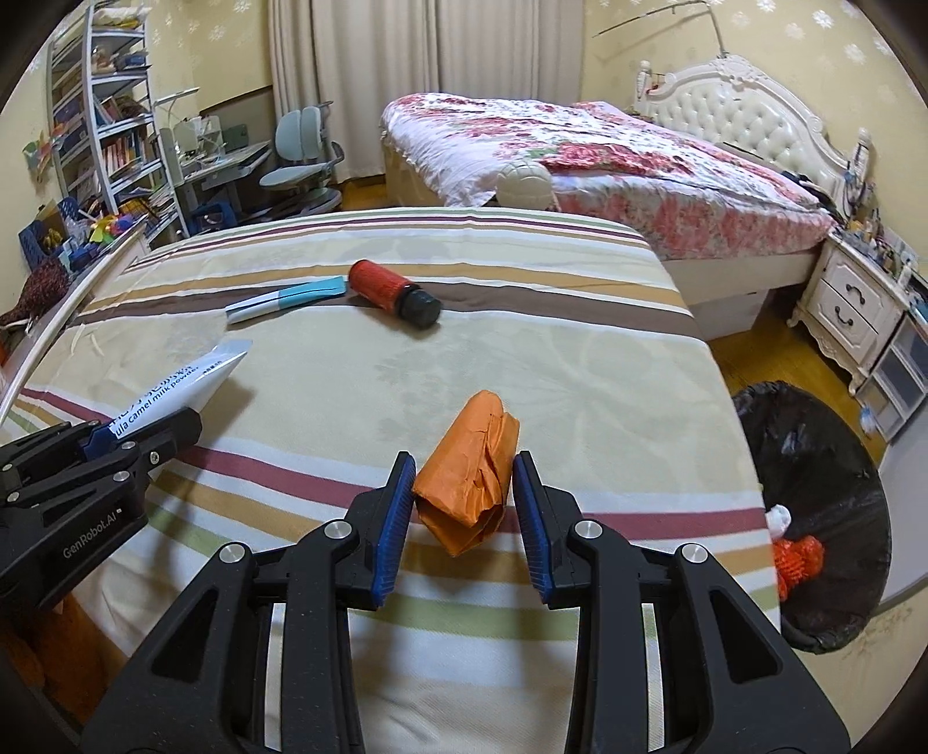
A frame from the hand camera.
Measured from the camera, the closer of the black cap and the crumpled orange wrapper is the crumpled orange wrapper.
The width of the crumpled orange wrapper is 3 cm.
The range from the camera to the sachet is 13 cm.
The estimated depth of the floral quilt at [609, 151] from the camera is 61 cm.
